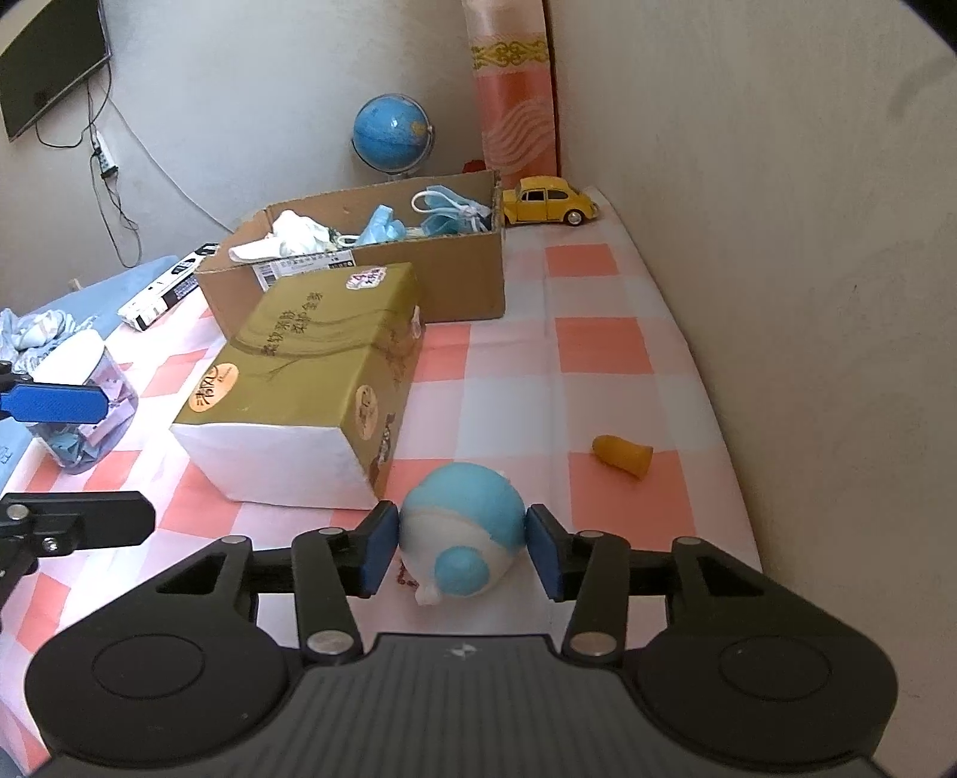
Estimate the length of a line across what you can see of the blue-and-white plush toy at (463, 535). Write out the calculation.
Actual size ≈ 4.1 cm
Edges: (449, 464), (475, 594)
Size in pixels = √((475 - 449)² + (594 - 464)²) = 133 px
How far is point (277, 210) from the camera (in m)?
0.370
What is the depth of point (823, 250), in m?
0.113
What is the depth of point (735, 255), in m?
0.184
